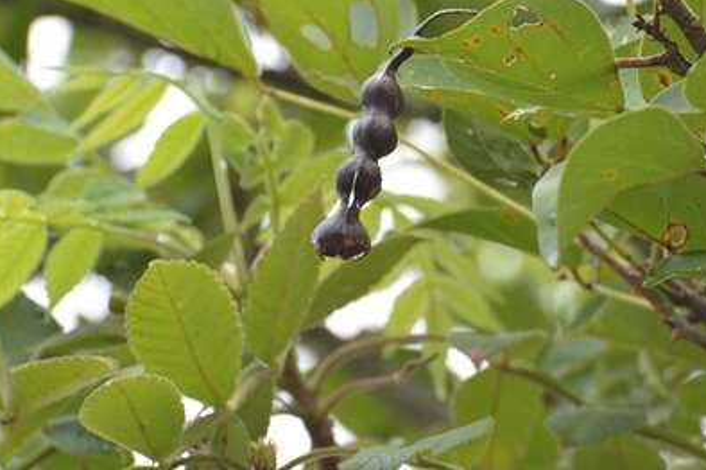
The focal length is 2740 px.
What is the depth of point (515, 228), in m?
0.86
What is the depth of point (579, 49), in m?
0.73
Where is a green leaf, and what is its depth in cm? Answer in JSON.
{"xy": [158, 4], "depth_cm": 85.6}
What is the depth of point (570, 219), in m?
0.69
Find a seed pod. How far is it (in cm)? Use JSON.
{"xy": [341, 235], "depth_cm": 72.9}
